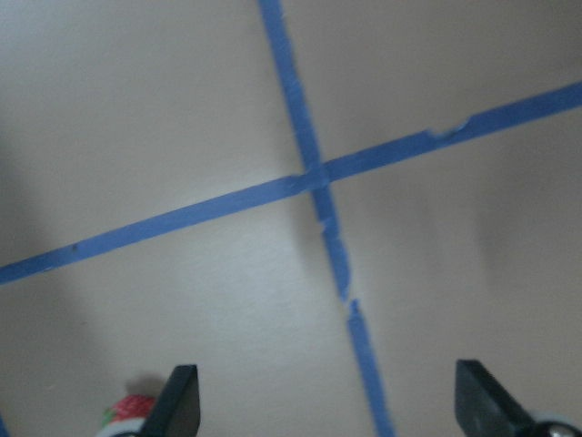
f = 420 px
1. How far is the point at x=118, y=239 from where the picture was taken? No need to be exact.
Approximately 224 millimetres.
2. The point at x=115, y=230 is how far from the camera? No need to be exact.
Estimated at 223 millimetres.
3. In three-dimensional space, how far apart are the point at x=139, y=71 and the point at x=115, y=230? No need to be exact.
My estimate is 82 millimetres.
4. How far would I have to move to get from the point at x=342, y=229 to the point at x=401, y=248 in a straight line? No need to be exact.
Roughly 29 millimetres in a straight line.
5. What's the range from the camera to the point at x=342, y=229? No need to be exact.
203 millimetres.
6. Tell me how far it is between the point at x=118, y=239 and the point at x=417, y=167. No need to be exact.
Just about 156 millimetres.
